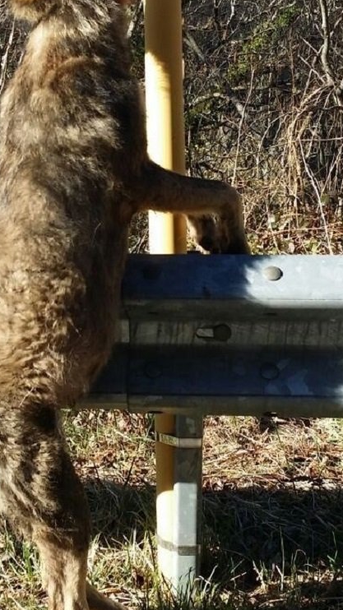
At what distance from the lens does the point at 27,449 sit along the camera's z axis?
347 cm

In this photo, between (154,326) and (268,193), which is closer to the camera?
(154,326)

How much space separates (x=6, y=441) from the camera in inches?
136

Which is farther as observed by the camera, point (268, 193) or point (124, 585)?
point (268, 193)

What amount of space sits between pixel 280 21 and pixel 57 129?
5672mm

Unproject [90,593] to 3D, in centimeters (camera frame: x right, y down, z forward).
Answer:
(-24, 86, 370)

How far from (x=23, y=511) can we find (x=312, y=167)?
3645 mm

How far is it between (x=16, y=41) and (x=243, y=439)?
3546mm

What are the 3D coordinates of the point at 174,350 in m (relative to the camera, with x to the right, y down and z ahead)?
(0.01, 0.14, 3.72)

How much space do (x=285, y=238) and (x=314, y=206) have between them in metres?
0.31

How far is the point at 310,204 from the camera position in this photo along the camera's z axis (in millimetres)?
6072

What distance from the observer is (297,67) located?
839cm

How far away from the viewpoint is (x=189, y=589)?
3872 millimetres

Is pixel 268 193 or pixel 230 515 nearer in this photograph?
pixel 230 515

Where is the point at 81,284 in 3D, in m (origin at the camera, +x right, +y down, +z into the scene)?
(-0.27, -0.06, 3.58)

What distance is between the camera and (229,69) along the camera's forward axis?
880cm

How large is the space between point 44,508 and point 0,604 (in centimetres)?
55

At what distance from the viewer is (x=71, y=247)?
3.62m

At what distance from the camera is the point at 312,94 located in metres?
6.28

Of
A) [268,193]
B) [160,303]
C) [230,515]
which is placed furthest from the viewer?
[268,193]

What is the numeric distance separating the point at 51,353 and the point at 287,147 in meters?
2.85

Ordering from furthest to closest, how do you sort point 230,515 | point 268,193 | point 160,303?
1. point 268,193
2. point 230,515
3. point 160,303

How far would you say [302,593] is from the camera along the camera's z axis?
3.93 metres
